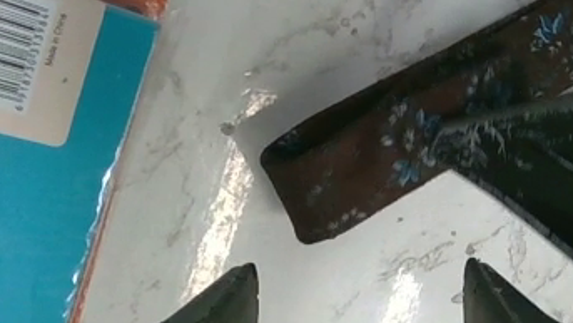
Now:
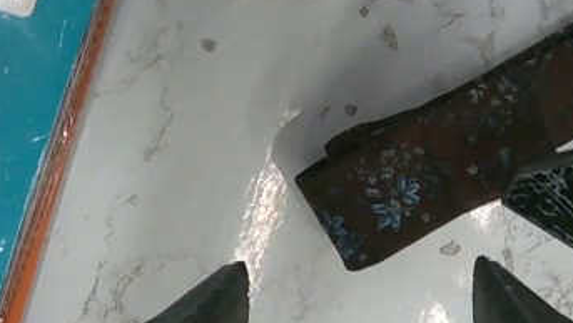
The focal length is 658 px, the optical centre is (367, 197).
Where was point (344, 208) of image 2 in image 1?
moved
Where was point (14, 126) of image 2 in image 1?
[50, 250]
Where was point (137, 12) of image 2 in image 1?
[156, 103]
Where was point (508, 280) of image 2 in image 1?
on the gripper
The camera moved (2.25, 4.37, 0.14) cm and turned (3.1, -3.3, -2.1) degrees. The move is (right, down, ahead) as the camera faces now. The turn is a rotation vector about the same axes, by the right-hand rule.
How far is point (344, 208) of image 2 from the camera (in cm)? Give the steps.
Same point in image 1: it moved, so can't triangulate
Depth by eye ≈ 24.5 cm
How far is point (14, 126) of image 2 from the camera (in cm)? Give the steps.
Same point in image 1: (50, 250)
Lens distortion: small
Without the rotation = (50, 250) rotated by (-3.1, 3.3, 2.1) degrees = (92, 273)
Disparity in y = 273 − 126 = 147 px
Pixels from centre = 273 − 197 = 76 px
Depth = (focal length × move down − pixels from centre × move ahead) / disparity = (658 × 4.37 − 76 × 0.14) / 147 = (2875.46 − 10.64) / 147 = 2864.82 / 147 = 19.5 cm
